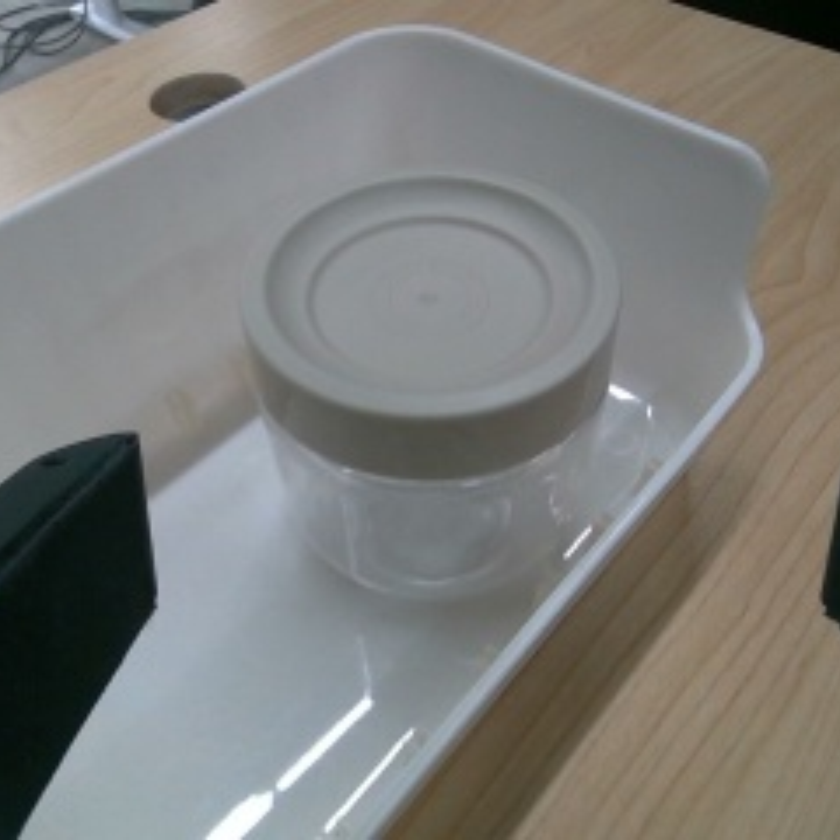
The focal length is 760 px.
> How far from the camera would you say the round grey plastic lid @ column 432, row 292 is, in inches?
6.4 in.
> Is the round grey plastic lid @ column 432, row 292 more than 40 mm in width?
Yes.
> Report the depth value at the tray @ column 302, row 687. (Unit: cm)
19.6 cm.
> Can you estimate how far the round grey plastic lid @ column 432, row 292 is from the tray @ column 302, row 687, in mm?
107 mm.
